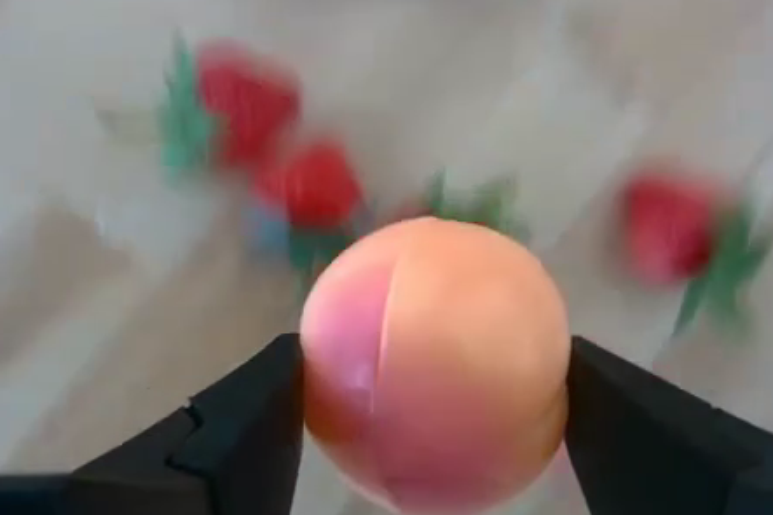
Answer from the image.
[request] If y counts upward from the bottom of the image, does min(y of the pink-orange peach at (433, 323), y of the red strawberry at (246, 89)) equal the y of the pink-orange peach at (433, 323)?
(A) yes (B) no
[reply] A
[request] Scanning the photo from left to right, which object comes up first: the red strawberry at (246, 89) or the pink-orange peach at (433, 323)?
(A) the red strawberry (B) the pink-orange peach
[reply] A
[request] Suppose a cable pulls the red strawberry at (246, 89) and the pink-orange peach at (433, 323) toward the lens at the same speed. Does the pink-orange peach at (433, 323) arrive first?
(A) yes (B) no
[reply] A
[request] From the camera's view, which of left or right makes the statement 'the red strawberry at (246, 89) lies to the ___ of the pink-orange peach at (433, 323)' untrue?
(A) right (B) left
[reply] A
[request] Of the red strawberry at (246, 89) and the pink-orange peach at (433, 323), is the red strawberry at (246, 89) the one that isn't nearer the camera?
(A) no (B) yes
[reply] B
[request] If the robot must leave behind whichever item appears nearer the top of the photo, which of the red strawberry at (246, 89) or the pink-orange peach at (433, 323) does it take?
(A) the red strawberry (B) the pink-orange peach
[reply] B
